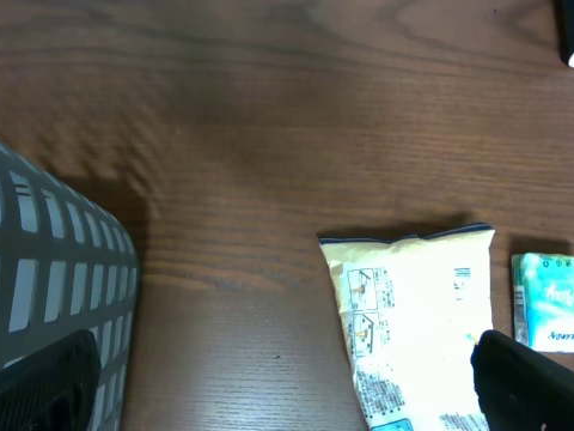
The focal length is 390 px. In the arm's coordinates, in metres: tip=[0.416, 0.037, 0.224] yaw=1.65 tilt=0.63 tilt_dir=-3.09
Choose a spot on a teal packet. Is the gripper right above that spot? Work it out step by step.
Teal packet: pixel (555, 317)
Where the gripper would land: (276, 304)
Gap right in the image ≈ 0.211 m
Gap up in the image ≈ -0.008 m
Image right, in the arm's axes = (cos(yaw), sin(yaw)) = (cos(1.65), sin(1.65)) = (-0.079, 0.997)
Image up, in the arm's axes = (-sin(yaw), cos(yaw)) = (-0.997, -0.079)
Move = gap right × image right + gap up × image up = 0.211 × (-0.079, 0.997) + (-0.008) × (-0.997, -0.079) = (-0.009, 0.211) m
Target = tip + move = (0.416, 0.037) + (-0.009, 0.211) = (0.407, 0.248) m
Length of the move = √((-0.009)² + 0.211²) = 0.211 m
Lined up (within 0.02 m)? 0.211 ≥ 0.02, so no
